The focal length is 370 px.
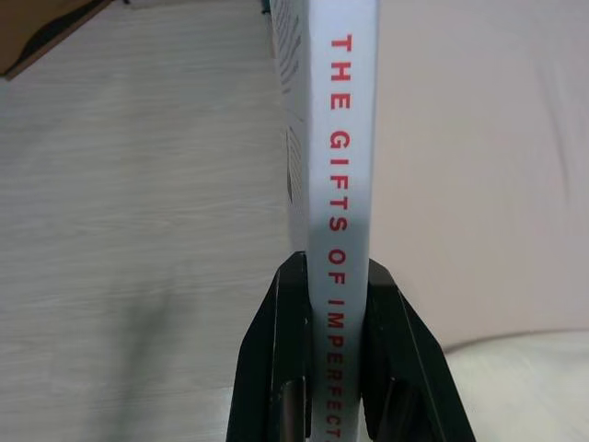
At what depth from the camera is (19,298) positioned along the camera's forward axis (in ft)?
2.70

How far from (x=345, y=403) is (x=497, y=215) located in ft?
1.00

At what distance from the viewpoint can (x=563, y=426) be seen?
25.1 cm

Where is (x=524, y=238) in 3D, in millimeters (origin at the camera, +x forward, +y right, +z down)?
(321, 196, 17)

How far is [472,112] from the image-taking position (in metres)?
0.39

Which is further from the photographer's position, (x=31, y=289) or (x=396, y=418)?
(x=31, y=289)

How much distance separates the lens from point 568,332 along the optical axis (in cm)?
29.1

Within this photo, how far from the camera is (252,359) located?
0.07m

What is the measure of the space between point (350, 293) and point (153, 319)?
2.687ft

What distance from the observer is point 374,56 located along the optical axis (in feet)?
0.21

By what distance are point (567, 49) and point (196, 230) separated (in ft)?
2.34

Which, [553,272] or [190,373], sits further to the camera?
[190,373]

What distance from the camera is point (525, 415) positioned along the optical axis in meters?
0.25

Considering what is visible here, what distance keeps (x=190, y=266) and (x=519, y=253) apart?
2.173 ft

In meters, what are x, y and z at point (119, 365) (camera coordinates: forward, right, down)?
(0.785, -0.369, 0.308)

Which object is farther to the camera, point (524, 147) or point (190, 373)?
point (190, 373)

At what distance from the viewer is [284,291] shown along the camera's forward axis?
77 millimetres

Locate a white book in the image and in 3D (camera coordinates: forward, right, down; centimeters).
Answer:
(341, 139), at (6.6, 0.8, -1.4)
